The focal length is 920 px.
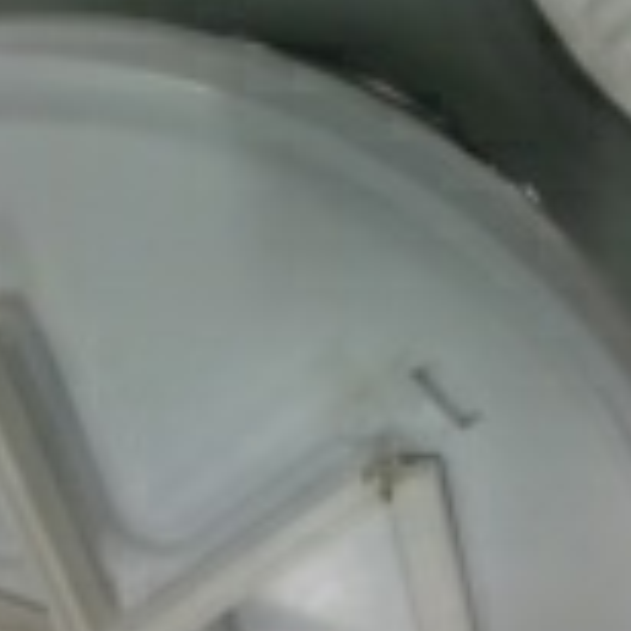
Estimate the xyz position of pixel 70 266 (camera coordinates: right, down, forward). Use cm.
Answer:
(-4.9, -1.0, 18.9)

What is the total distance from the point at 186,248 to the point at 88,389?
42 mm

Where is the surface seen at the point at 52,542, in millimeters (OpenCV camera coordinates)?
(-55, 48, 198)

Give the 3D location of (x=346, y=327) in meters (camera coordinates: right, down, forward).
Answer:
(0.006, 0.002, 0.183)

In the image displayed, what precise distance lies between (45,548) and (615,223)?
0.546 feet

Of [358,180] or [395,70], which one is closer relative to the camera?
[358,180]

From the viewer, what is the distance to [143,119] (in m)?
0.170

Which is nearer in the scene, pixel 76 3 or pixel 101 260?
pixel 101 260

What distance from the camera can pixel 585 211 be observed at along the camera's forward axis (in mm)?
252

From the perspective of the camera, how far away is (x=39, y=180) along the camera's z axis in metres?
0.183

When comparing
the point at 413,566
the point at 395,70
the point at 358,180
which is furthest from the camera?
the point at 395,70

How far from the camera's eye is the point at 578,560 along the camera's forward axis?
0.190 metres

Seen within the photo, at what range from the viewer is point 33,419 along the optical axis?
0.642ft

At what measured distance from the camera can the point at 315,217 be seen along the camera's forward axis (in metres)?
0.172

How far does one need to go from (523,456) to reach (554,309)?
0.121 feet

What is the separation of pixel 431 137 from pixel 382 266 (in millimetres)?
25

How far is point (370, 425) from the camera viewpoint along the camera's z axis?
0.192 meters

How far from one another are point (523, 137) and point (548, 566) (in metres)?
0.115

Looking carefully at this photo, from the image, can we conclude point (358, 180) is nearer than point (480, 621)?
Yes

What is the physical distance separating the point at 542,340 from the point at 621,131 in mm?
97

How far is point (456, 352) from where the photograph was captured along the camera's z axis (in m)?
0.181

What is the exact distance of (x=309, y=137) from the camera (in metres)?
0.162

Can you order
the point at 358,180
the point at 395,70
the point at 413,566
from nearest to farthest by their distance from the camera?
the point at 358,180, the point at 413,566, the point at 395,70
